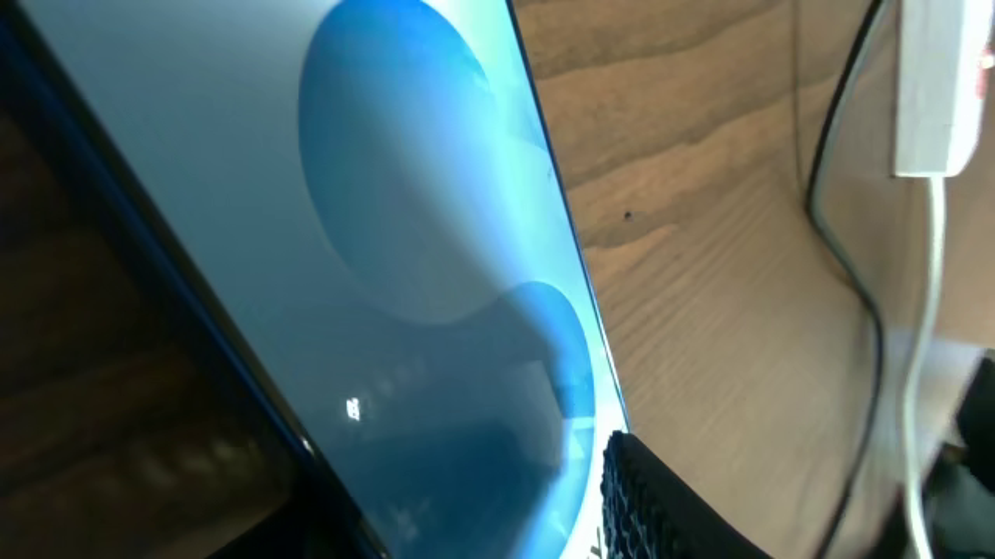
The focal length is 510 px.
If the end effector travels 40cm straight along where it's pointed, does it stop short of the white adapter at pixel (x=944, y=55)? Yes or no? no
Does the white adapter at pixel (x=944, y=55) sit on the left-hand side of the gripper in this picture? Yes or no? no
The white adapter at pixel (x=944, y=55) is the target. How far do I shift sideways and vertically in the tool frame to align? right 20.4cm, up 6.4cm
